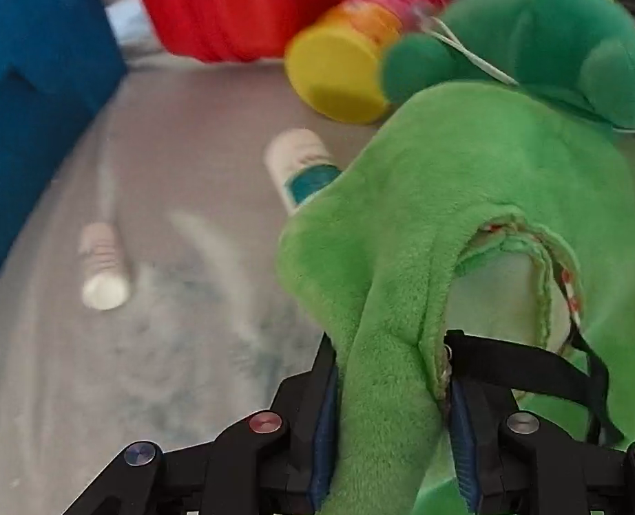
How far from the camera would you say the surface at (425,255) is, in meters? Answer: 0.094 meters from the camera.
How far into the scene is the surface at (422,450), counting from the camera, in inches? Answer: Its depth is about 3.3 inches.
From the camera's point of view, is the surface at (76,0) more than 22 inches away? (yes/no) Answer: No
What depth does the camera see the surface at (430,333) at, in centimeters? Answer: I'd estimate 9.0 centimeters.
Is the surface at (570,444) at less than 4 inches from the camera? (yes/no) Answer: Yes
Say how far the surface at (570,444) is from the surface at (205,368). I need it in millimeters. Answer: Roughly 169 millimeters.
